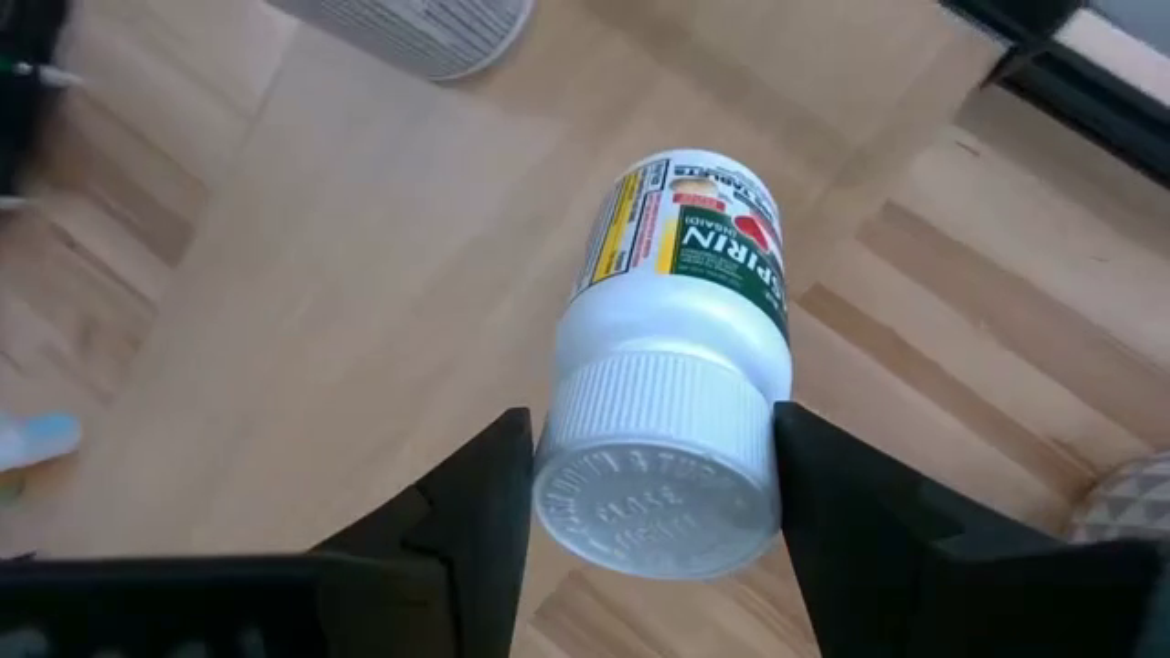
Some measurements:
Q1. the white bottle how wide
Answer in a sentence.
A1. My estimate is 4.4 centimetres.

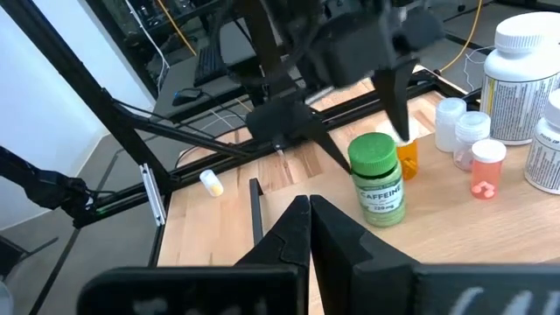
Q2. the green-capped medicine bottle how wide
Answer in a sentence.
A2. My estimate is 4.5 centimetres.

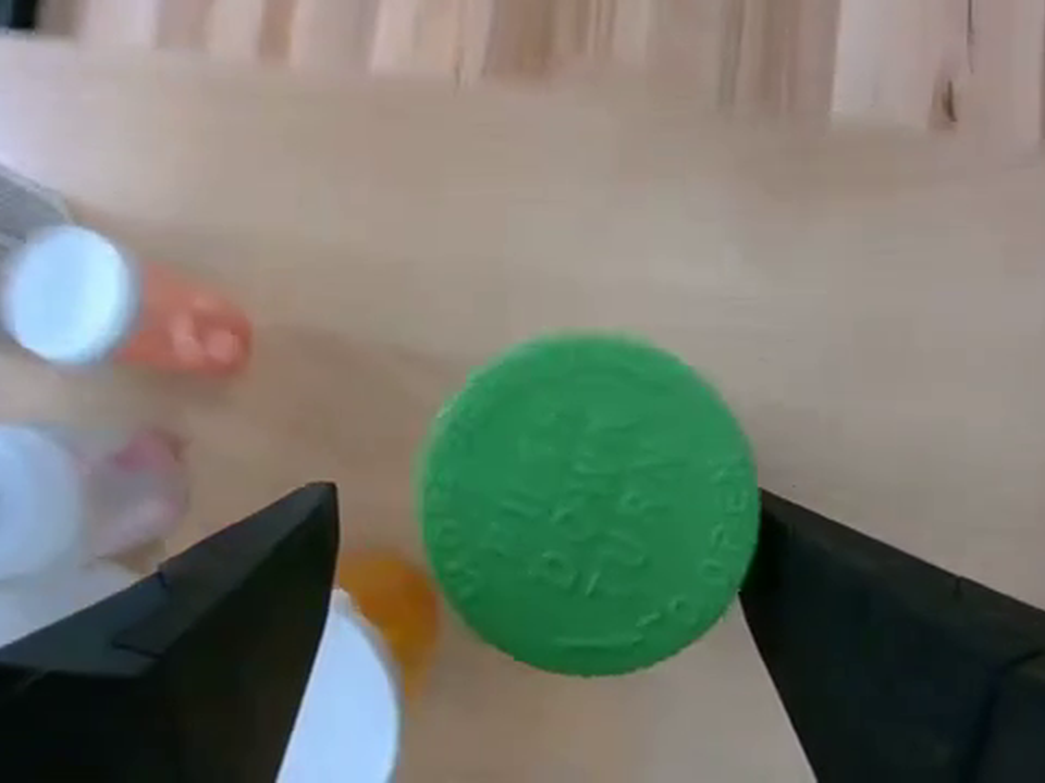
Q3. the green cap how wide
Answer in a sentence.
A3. My estimate is 3.9 centimetres.

